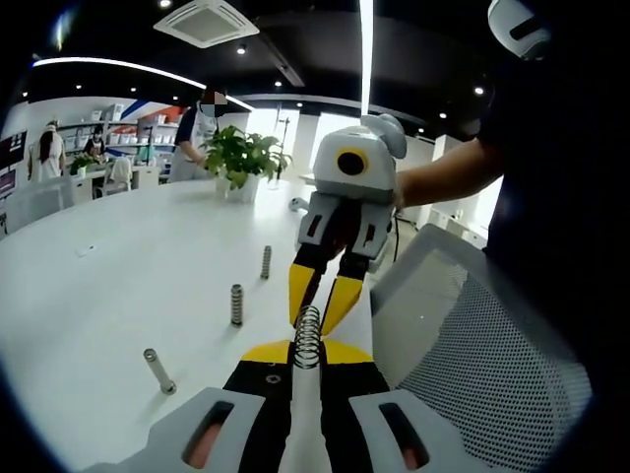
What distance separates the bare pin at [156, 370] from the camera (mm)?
111 mm

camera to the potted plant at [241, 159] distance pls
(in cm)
75.4 cm

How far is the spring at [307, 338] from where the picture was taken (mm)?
116 mm

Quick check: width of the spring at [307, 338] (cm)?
1.5 cm

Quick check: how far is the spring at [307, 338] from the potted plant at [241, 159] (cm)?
80.2 cm

